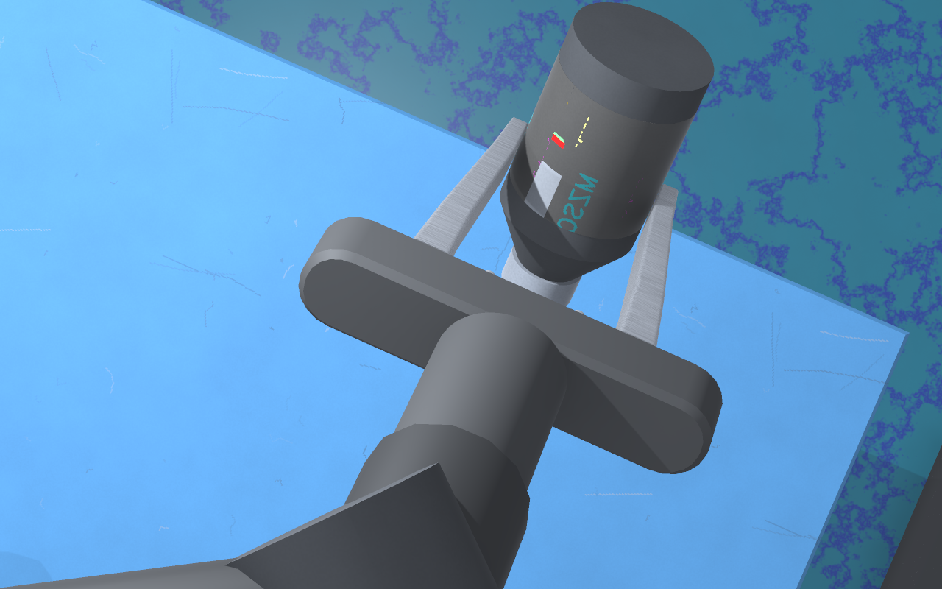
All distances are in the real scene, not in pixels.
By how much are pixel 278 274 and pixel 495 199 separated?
0.378 feet

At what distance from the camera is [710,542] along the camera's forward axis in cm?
122.5

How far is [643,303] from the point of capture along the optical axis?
0.876m

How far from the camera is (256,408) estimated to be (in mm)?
1228

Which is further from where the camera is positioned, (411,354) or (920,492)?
(920,492)

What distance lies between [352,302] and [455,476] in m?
0.117

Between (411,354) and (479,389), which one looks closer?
(479,389)

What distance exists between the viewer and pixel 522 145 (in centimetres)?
94.5

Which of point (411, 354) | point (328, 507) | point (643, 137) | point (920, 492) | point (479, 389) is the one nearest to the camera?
point (479, 389)

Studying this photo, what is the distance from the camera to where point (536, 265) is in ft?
3.152

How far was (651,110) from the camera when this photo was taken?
904mm

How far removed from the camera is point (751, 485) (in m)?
1.226

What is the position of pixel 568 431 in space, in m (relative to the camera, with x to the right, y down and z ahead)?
(0.033, 0.047, 0.844)

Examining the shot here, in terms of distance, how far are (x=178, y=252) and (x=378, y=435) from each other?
5.34 inches

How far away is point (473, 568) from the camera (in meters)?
0.702

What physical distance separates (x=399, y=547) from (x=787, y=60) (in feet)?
4.395

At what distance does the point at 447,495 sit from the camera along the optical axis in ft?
2.334

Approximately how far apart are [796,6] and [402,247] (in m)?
1.187

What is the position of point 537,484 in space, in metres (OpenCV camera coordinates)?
(0.033, 0.095, 1.226)

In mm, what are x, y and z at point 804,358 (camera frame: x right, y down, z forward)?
(167, 32, 1229)

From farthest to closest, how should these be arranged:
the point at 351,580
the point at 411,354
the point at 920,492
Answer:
the point at 920,492
the point at 411,354
the point at 351,580

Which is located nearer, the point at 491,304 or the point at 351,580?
the point at 351,580

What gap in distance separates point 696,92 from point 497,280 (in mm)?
120
